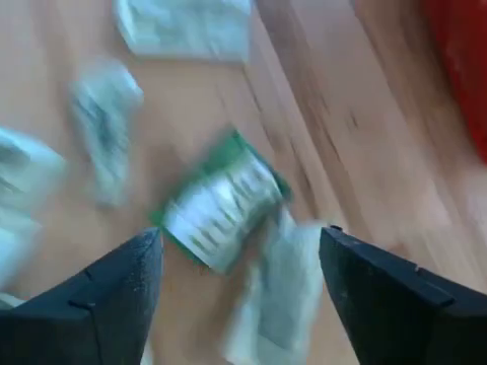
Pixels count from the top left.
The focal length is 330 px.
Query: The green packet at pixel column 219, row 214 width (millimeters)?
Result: About 47mm.
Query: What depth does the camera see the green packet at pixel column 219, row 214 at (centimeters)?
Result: Close to 12.6cm.
